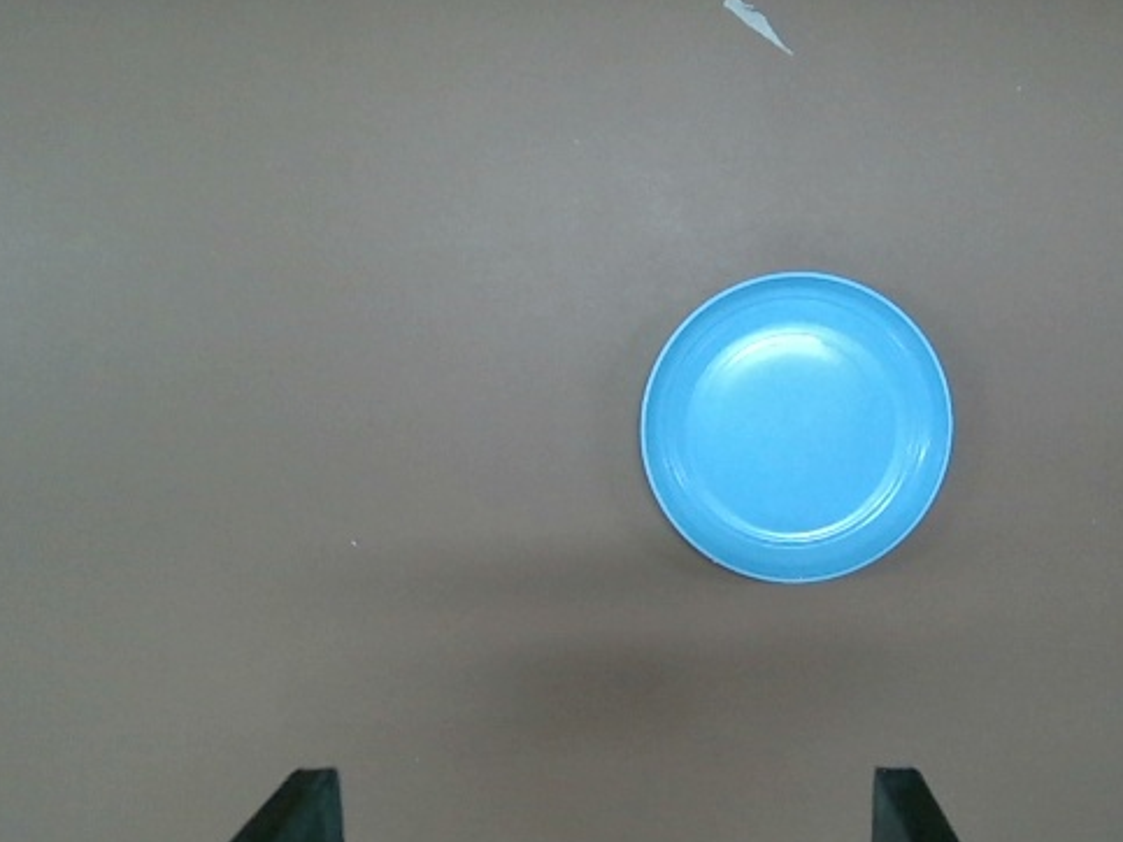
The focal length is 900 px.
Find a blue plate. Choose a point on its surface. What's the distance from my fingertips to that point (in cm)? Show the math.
Where the fingertips would meet: pixel (610, 788), depth ~ 16.4 cm
Blue plate: pixel (796, 426), depth ~ 58.6 cm
Forward = object depth - fingertip depth = 58.6 - 16.4 = 42.2 cm
Right of the fingertips ~ 9.4 cm
Down from the fingertips ~ -7.6 cm
Distance = sqrt(forward**2 + right**2 + down**2) = sqrt(42.2**2 + 9.4**2 + (-7.6)**2) = 43.9 cm
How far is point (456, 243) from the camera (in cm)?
58.3
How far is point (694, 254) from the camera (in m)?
0.583
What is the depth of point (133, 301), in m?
0.587
